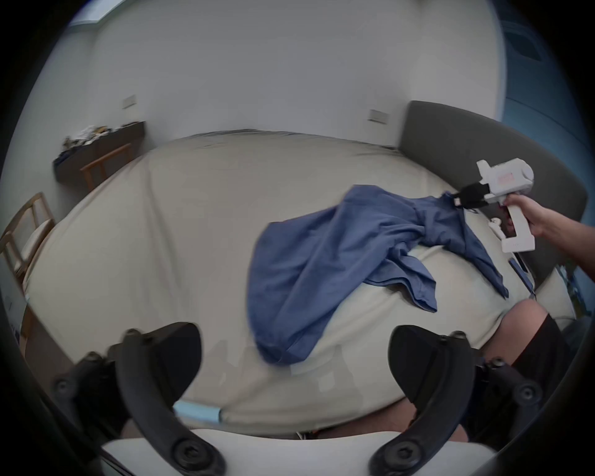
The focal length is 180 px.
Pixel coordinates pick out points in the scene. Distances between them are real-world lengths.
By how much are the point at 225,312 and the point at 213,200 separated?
259 mm

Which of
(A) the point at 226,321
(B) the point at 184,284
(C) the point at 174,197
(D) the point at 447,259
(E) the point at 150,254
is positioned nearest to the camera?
(A) the point at 226,321

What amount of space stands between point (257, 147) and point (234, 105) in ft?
2.465

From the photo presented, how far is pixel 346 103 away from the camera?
106.5 cm

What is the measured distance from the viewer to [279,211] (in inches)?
13.28

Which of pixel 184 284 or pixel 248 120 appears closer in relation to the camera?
pixel 184 284

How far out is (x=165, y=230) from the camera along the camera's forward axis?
27.5 centimetres

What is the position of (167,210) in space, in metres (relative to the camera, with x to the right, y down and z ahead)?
(-0.290, -0.062, 0.319)

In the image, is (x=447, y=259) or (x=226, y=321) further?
(x=447, y=259)

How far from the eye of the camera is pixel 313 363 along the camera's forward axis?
0.495ft

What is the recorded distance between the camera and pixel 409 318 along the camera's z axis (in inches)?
7.31

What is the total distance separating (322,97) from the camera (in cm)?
103.1

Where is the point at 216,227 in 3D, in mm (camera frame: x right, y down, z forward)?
(-143, -20, 291)

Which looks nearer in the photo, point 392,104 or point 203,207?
point 203,207

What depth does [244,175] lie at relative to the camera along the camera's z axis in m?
0.454

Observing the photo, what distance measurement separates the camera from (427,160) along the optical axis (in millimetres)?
964

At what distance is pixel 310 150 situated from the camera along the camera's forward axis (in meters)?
0.689

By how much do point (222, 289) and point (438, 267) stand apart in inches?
13.94

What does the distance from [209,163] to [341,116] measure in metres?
1.132

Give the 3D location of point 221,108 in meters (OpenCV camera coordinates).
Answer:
(-0.576, -0.987, 1.016)

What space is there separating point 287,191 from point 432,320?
1.228ft

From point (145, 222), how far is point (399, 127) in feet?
5.813

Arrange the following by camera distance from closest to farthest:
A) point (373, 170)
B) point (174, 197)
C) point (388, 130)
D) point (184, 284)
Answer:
point (184, 284) < point (174, 197) < point (373, 170) < point (388, 130)
